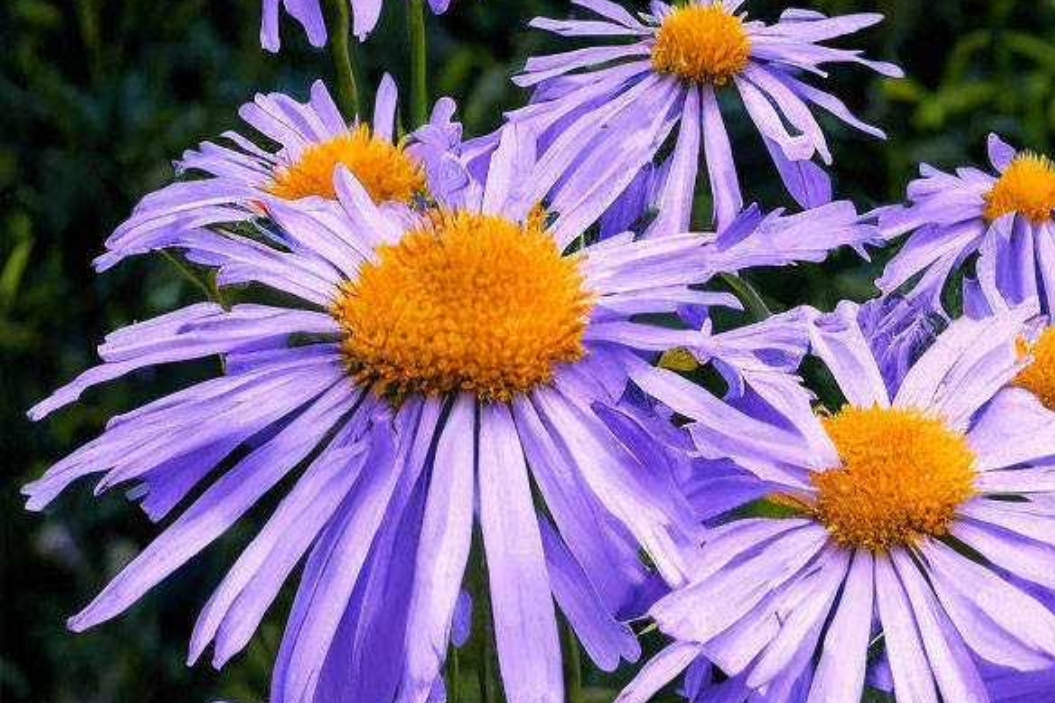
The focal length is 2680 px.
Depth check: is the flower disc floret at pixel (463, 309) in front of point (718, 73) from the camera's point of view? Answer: Yes.
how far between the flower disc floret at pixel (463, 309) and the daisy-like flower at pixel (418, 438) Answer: Around 8 mm, point to point.
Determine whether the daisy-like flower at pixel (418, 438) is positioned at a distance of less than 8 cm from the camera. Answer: No.
